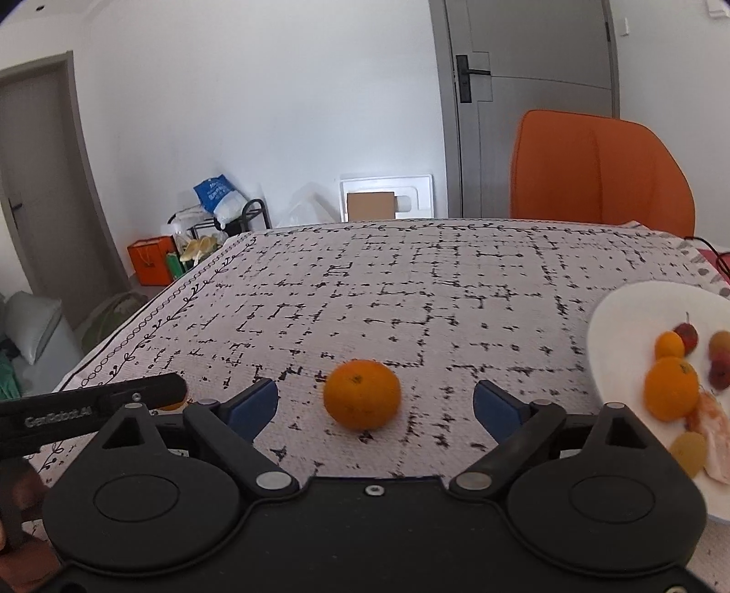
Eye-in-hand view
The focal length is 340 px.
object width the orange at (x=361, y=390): 0.041 m
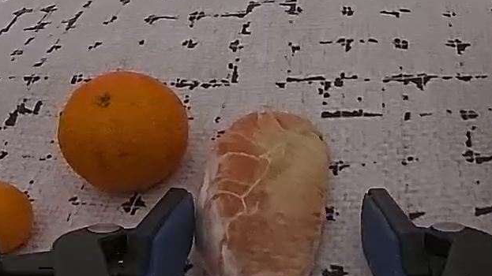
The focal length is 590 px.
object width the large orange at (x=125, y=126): 0.041 m
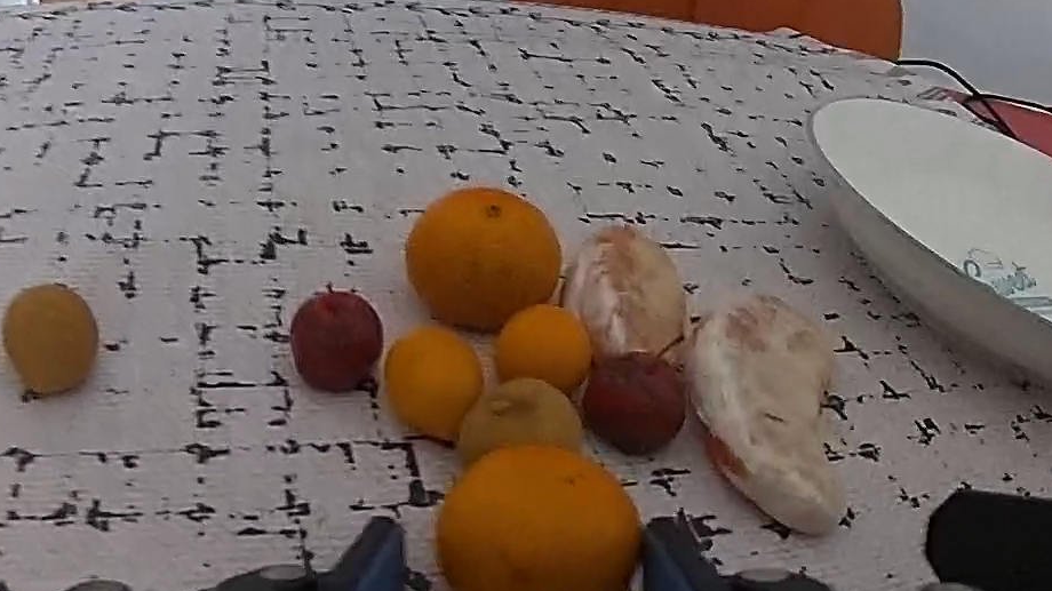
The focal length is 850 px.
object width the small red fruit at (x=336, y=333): 0.023 m
